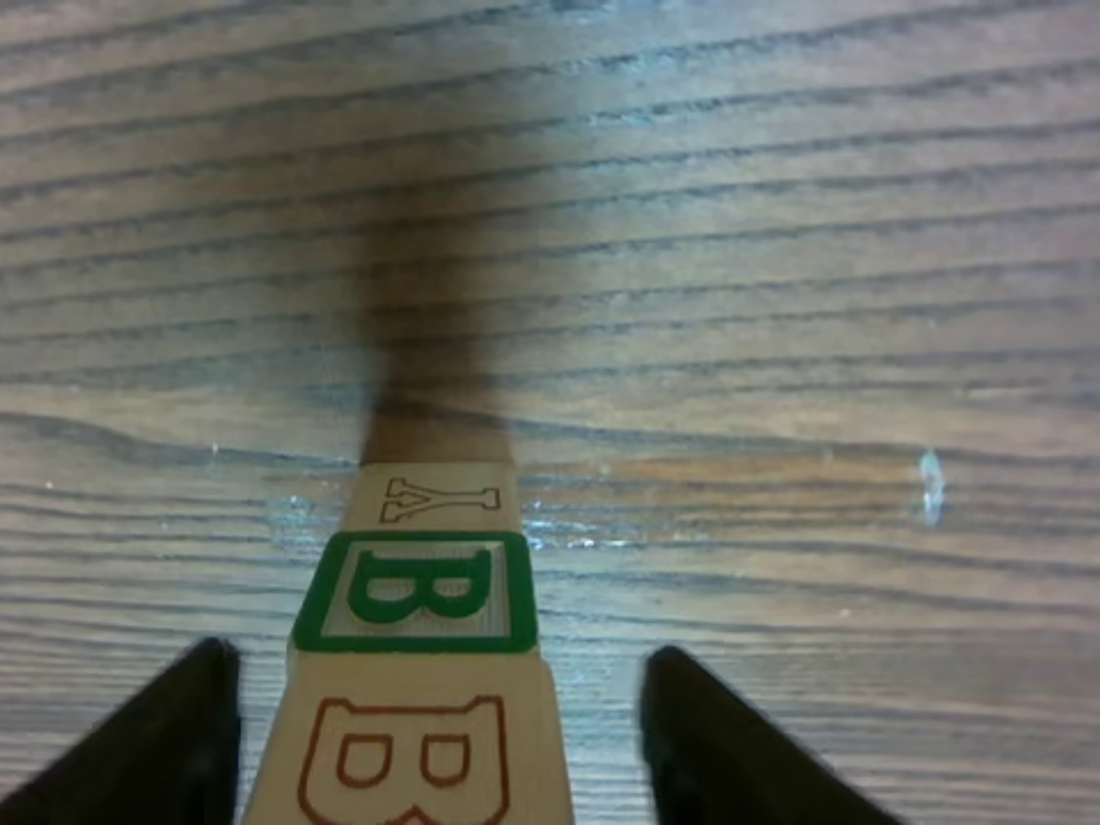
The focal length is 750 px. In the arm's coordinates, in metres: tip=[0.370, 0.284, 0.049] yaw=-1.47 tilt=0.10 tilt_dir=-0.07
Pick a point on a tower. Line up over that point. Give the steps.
Tower: pixel (415, 665)
Where the gripper would land: (457, 499)
Error right in the picture ≈ -0.005 m
Error up in the picture ≈ 0.011 m, ignoring height (the point only appears below the landing spot because of the viewpoint)
Picture right, in the arm's axes = (cos(yaw), sin(yaw)) = (cos(-1.47), sin(-1.47)) = (0.101, -0.995)
Picture up, in the arm's axes = (-sin(yaw), cos(yaw)) = (0.995, 0.101)
Move = error right × picture right + error up × picture up = -0.005 × (0.101, -0.995) + 0.011 × (0.995, 0.101) = (0.010, 0.006) m
New position = tip + move = (0.370, 0.284) + (0.010, 0.006) = (0.380, 0.290) m
Distance to move = √(0.010² + 0.006²) = 0.012 m
Lined up before moving (within 0.02 m)? 0.012 < 0.02, so yes
